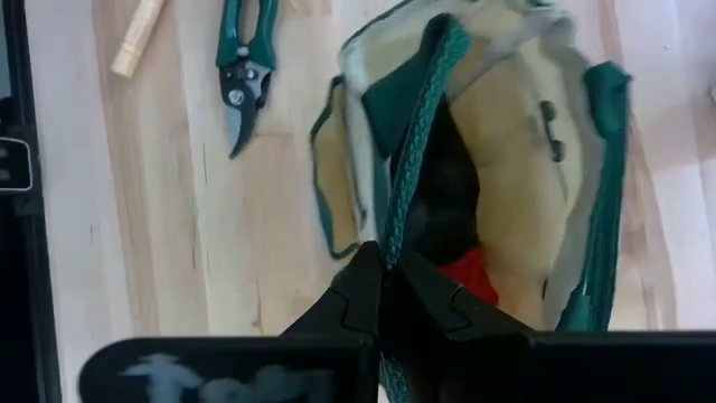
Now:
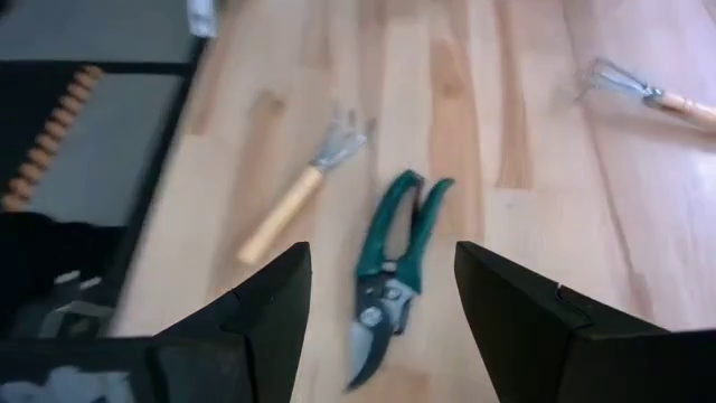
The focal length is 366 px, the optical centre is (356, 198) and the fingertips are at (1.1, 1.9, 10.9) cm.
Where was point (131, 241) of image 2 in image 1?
[22, 80]
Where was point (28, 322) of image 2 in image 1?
out of view
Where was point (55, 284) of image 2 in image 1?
out of view
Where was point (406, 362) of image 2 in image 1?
[272, 127]
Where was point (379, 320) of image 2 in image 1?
[243, 99]
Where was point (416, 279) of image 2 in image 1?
[269, 57]
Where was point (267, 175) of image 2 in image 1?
out of view
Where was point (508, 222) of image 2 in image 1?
out of view
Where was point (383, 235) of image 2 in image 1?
[234, 23]
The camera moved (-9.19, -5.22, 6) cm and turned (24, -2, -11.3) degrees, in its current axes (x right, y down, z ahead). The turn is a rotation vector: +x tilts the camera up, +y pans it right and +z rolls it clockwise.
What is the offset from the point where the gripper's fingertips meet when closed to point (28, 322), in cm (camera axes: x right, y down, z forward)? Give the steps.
Match in image 1: out of view, so can't triangulate
Depth by eye ~ 21.6 cm
Right of the camera ~ -19.6 cm
Down from the camera ~ 7.4 cm
From the fingertips = (right, down, depth) - fingertips = (-19.6, 7.4, 21.6) - (1.1, 1.9, 10.9) = (-20.7, 5.5, 10.7) cm
If I closed now, would that point be between the fingertips? no
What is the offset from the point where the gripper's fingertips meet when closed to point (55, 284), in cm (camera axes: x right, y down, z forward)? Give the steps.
Match in image 1: out of view, so can't triangulate
Depth by eye ~ 23.7 cm
Right of the camera ~ -19.8 cm
Down from the camera ~ 5.7 cm
From the fingertips = (right, down, depth) - fingertips = (-19.8, 5.7, 23.7) - (1.1, 1.9, 10.9) = (-20.9, 3.8, 12.8) cm
If I closed now, would that point be between the fingertips? no
